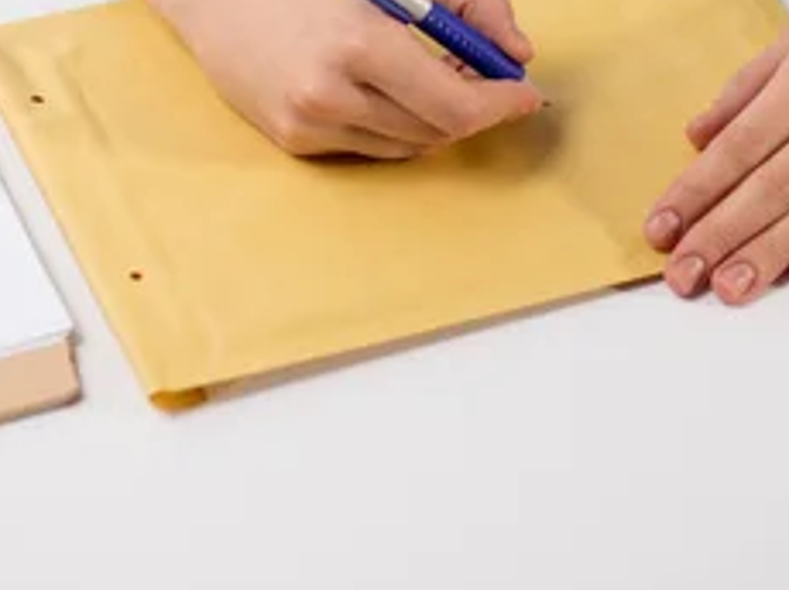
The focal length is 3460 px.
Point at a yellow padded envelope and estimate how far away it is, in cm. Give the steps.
Location: (385, 228)
Opposite edges: (77, 248), (783, 22)
Size in the image = sqrt((783 - 77)^2 + (248 - 22)^2) = 741 px
Actual size: about 26.1 cm
Distance from the camera = focal length * actual size / size in the image = 3460 * 26.1 / 741 = 121.9 cm
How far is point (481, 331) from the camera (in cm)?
117.6
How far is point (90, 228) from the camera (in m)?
1.197
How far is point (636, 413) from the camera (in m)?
1.151
